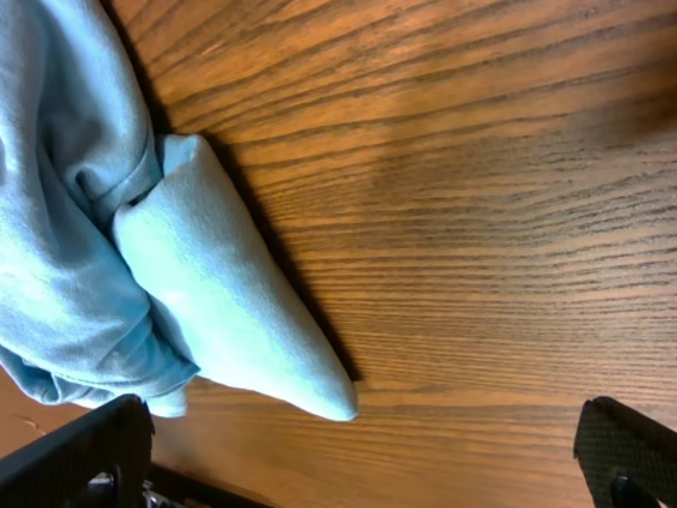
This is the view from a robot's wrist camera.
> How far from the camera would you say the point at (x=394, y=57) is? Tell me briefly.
I'd say 0.129 meters.
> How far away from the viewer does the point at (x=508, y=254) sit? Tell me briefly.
About 0.148 meters.
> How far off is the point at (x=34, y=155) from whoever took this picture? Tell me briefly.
About 0.171 meters.
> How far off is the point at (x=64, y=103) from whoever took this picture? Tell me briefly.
I'd estimate 0.180 meters.
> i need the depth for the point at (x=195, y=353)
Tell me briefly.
Looks like 0.220 meters.
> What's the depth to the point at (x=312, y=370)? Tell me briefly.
It's about 0.209 meters away.
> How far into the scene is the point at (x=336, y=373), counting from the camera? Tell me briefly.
The point at (x=336, y=373) sits about 0.218 meters away.
